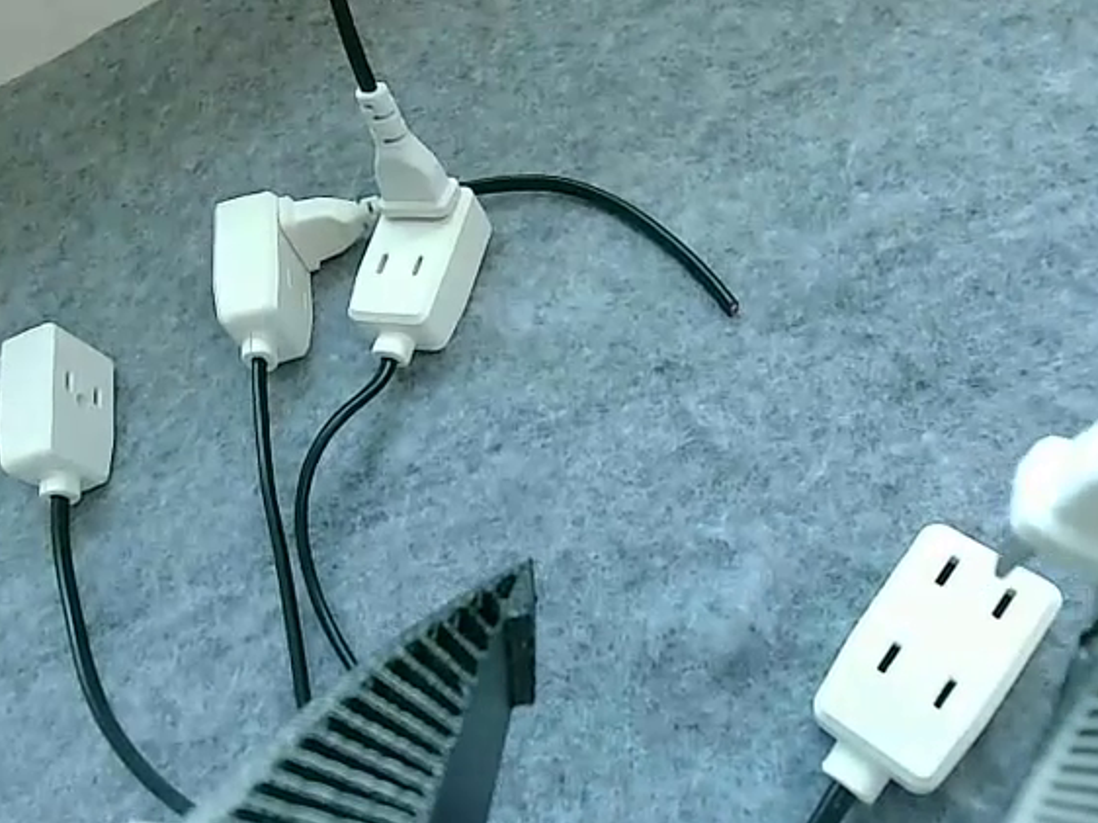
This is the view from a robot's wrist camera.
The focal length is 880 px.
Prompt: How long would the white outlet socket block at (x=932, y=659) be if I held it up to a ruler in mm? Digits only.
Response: 49

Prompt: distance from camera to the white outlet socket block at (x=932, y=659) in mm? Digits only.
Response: 175

